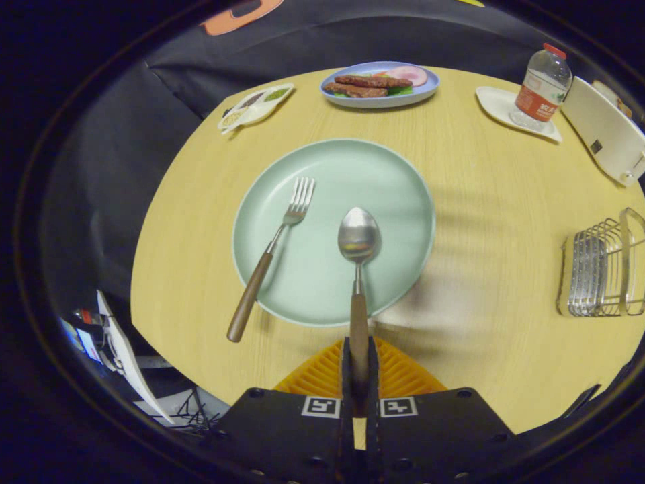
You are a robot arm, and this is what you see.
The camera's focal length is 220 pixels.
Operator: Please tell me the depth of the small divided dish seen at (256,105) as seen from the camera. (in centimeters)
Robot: approx. 34.8 cm
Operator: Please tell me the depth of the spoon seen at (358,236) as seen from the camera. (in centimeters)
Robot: approx. 18.4 cm
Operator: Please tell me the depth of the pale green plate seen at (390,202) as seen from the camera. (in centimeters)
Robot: approx. 19.8 cm
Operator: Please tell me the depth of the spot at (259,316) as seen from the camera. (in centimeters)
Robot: approx. 21.7 cm
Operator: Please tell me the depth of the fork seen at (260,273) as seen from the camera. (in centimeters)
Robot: approx. 19.0 cm
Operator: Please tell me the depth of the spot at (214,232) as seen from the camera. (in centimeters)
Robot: approx. 28.0 cm
